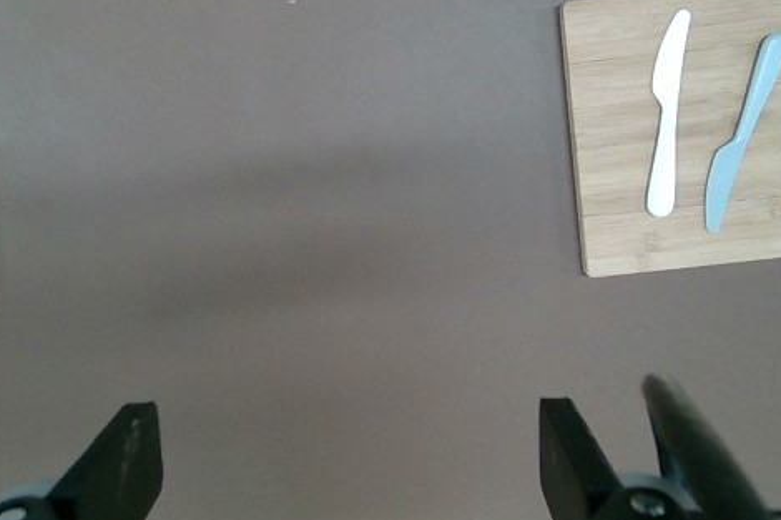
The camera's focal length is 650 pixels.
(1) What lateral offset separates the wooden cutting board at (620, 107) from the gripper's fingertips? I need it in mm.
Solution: 209 mm to the right, more or less.
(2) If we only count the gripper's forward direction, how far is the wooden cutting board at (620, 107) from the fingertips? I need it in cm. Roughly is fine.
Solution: Something like 39 cm.
